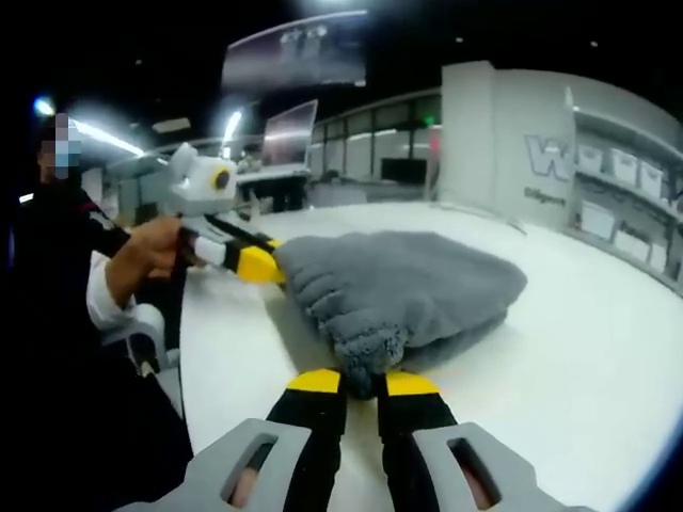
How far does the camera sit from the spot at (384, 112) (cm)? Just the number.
353
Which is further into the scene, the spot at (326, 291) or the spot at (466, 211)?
spot at (466, 211)
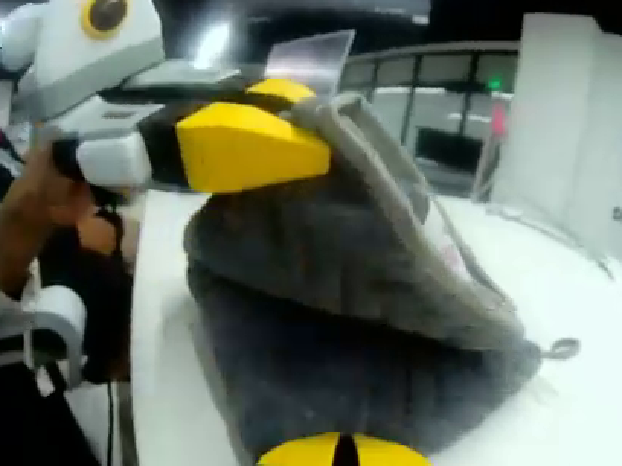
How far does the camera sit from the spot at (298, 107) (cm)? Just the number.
9
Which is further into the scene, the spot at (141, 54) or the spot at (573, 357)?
spot at (573, 357)
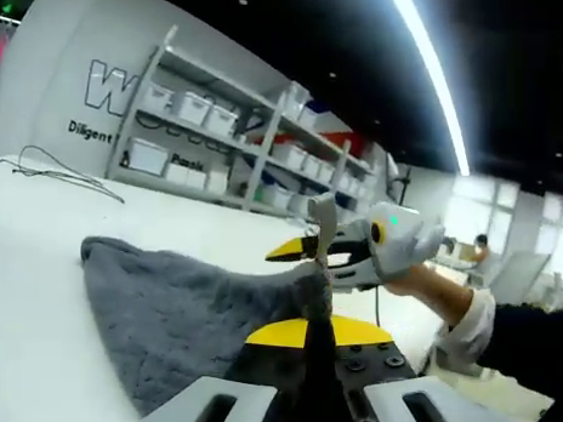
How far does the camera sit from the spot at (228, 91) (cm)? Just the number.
257
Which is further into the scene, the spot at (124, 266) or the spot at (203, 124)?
spot at (203, 124)
